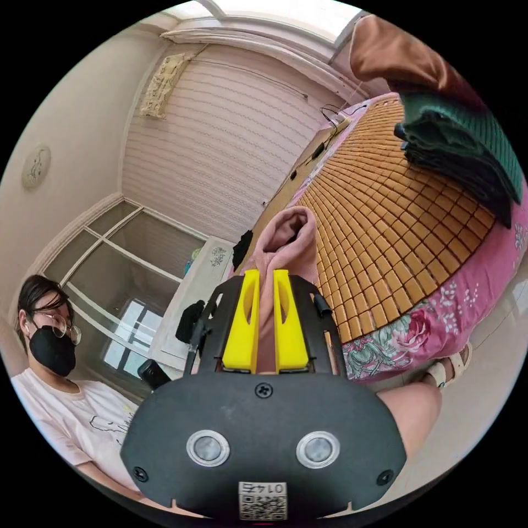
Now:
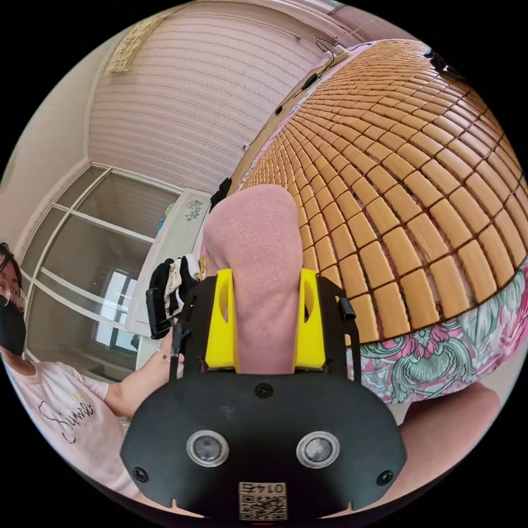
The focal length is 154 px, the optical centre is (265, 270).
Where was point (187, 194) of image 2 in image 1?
[212, 242]
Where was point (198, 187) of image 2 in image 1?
[222, 236]
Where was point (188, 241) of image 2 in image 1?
[213, 284]
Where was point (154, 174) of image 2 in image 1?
[183, 220]
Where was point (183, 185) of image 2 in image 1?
[208, 232]
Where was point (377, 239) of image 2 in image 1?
[342, 303]
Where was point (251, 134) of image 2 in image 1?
[269, 192]
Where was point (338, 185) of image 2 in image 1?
[330, 272]
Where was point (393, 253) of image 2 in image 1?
[347, 309]
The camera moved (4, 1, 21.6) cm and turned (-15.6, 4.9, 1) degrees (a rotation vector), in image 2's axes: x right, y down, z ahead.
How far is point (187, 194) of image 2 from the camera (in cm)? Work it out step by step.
In image 1: (212, 242)
Lens distortion: too large to triangulate
Estimated depth ~ 180.8 cm
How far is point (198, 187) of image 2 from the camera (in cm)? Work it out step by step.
In image 1: (222, 236)
Lens distortion: too large to triangulate
Estimated depth ~ 188.8 cm
